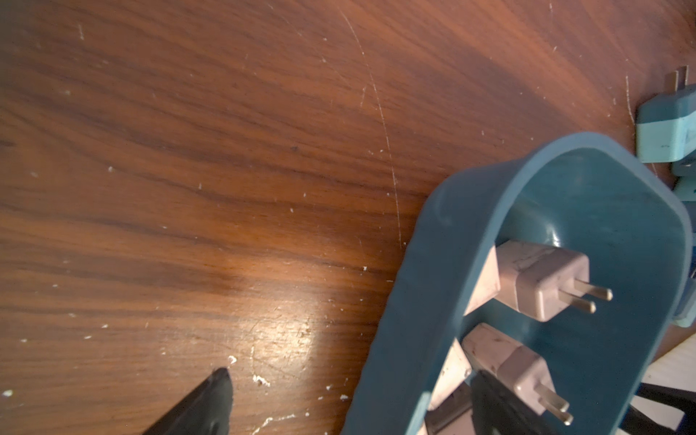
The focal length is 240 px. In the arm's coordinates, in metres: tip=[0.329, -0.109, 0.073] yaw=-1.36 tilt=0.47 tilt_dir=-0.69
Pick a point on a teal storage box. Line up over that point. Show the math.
Teal storage box: at (576, 197)
Going straight down, the gripper lands at: (315, 301)
Error right in the image ≈ 0.149 m
Error up in the image ≈ 0.055 m
Image right, in the arm's axes = (cos(yaw), sin(yaw)) = (cos(-1.36), sin(-1.36)) = (0.209, -0.978)
Image up, in the arm's axes = (-sin(yaw), cos(yaw)) = (0.978, 0.209)
Move = error right × image right + error up × image up = 0.149 × (0.209, -0.978) + 0.055 × (0.978, 0.209) = (0.085, -0.134) m
New position = tip + move = (0.329, -0.109) + (0.085, -0.134) = (0.414, -0.243) m
Distance to move = √(0.085² + (-0.134)²) = 0.159 m
Lined up before moving (within 0.02 m)? 0.159 ≥ 0.02, so no
